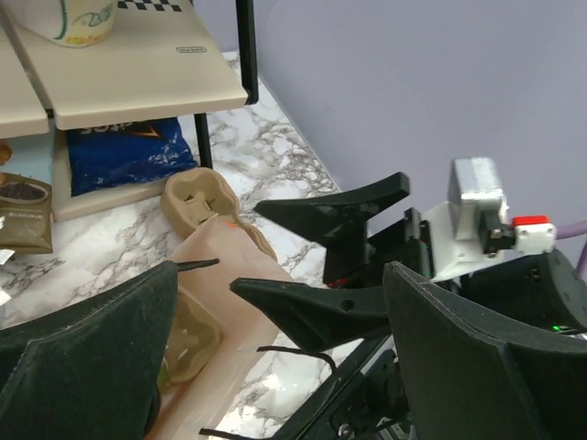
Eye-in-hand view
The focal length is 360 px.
Is the spot at (109, 370) farther from the camera than the spot at (369, 355)?
No
Could you check which is nearer to the camera, the spot at (204, 341) or the spot at (279, 112)? Answer in a sentence.
It looks like the spot at (204, 341) is nearer.
Tell me the distance between the camera and the spot at (370, 291). A rough figure will do. Tell me briefly.
Around 9 inches.
How far is the spot at (99, 237) from where the picture was taken? A rough figure will do. Tell me briefly.
Roughly 21 inches from the viewpoint.
what is distance of the spot at (392, 287) to the camera
A rough figure will do. Tell me briefly.
Looks like 5 inches.
